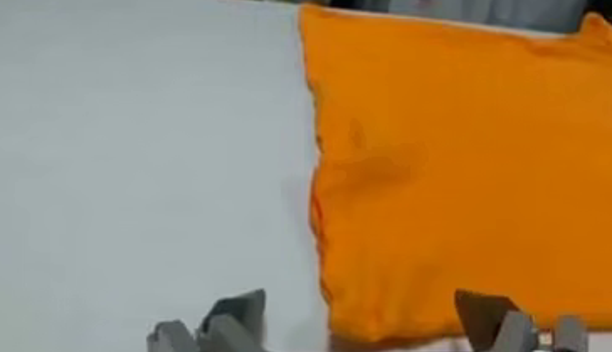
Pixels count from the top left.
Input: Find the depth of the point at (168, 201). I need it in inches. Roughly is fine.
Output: Roughly 12 inches
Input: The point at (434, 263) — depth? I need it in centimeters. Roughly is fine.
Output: Roughly 27 centimeters
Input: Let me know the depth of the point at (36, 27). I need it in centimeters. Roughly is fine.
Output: Roughly 49 centimeters
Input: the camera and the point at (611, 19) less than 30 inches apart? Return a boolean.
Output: False
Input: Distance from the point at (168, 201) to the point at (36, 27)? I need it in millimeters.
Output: Roughly 284 millimeters
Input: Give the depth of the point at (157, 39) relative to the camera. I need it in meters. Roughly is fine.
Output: Roughly 0.49 meters
